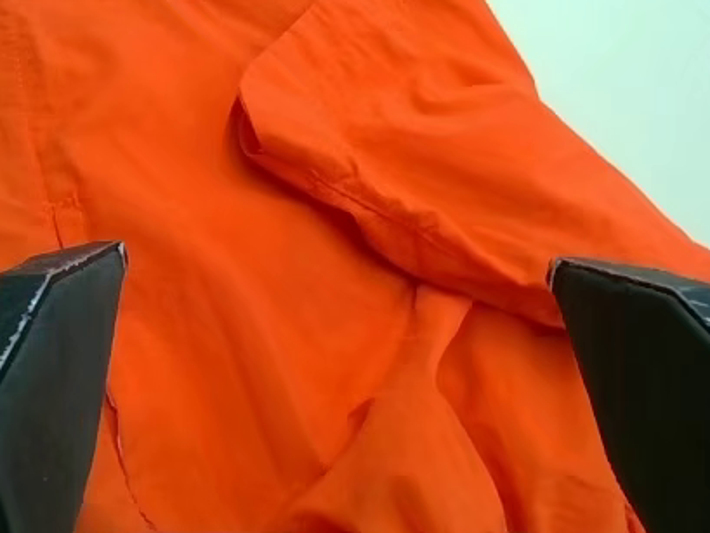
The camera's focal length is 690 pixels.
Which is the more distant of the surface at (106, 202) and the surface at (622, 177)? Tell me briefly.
The surface at (622, 177) is deeper.
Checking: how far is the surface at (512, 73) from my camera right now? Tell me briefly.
33.0 centimeters.
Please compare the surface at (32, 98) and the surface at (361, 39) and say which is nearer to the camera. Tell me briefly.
The surface at (32, 98) is nearer the lens.
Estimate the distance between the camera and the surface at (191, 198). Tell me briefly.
It's 23.8 centimeters away.
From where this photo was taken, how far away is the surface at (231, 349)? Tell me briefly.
It's 21.8 centimeters away.
